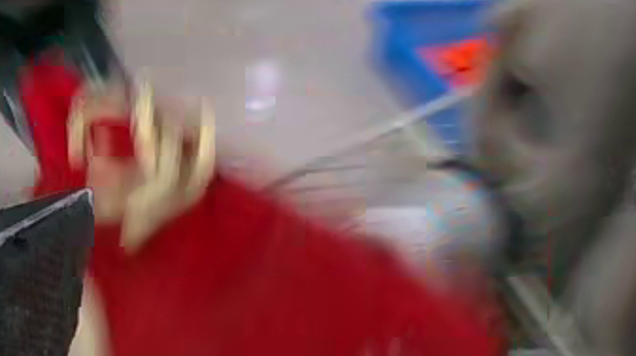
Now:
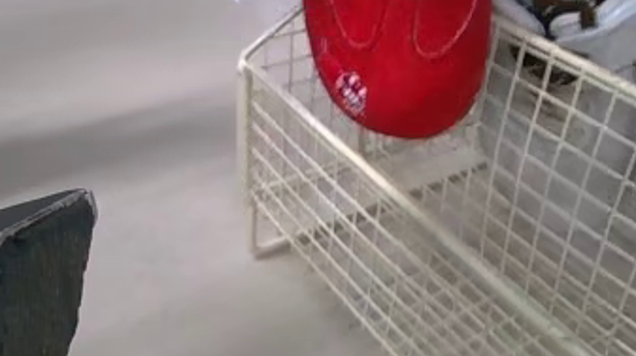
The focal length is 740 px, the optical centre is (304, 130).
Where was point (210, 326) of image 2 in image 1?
out of view
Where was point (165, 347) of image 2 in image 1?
out of view
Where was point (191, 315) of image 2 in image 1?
out of view
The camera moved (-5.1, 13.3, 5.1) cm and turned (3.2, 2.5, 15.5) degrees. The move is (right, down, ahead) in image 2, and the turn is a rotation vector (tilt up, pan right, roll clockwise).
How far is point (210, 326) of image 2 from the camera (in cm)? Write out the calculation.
In image 1: out of view, so can't triangulate
Depth ≈ 30.9 cm
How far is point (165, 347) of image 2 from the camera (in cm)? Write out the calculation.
In image 1: out of view, so can't triangulate
Depth ≈ 29.9 cm
